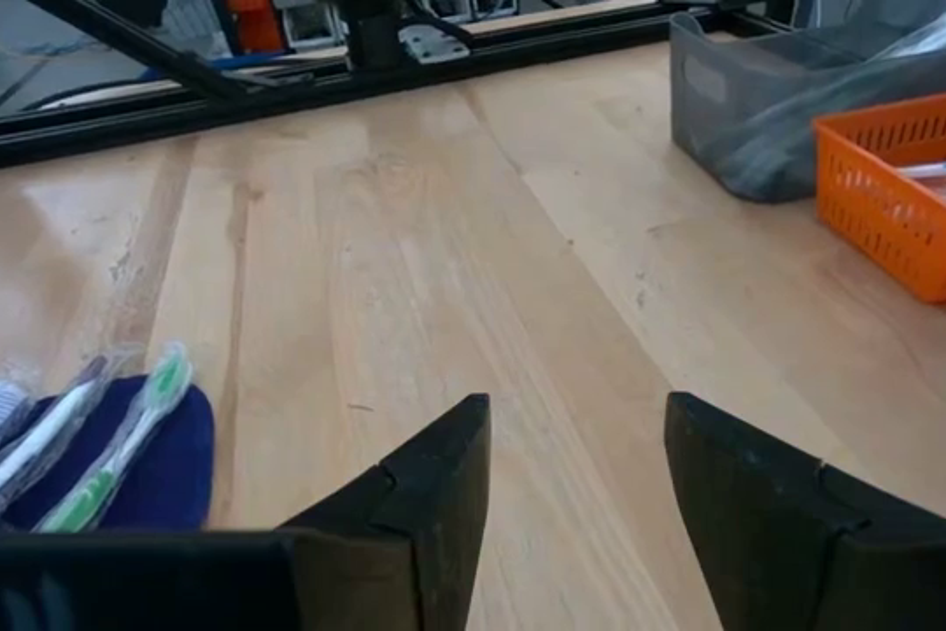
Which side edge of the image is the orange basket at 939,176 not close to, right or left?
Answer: left
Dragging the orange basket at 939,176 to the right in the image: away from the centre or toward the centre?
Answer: away from the centre
